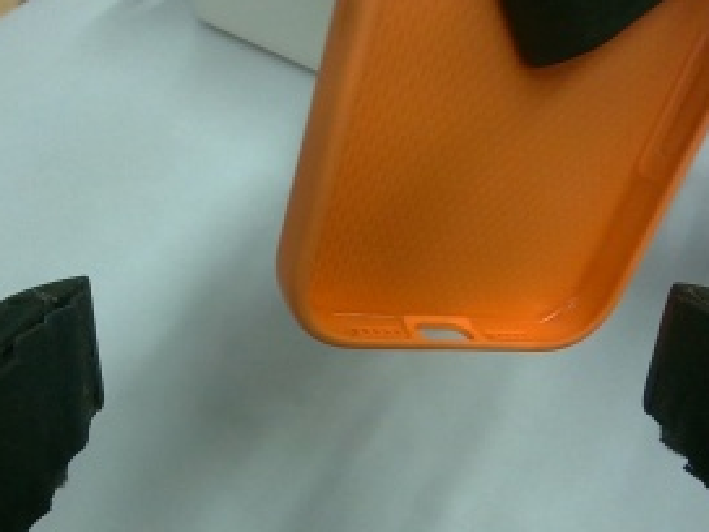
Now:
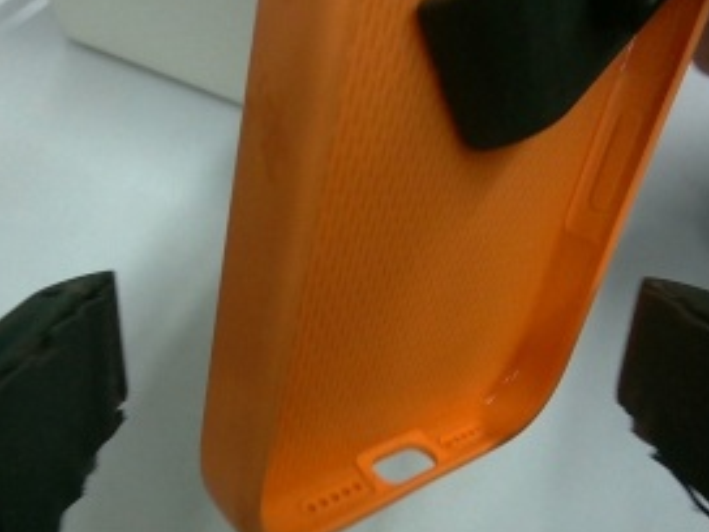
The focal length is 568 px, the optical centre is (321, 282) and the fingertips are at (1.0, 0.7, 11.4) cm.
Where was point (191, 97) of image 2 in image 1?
[306, 79]
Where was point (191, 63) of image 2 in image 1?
[314, 48]
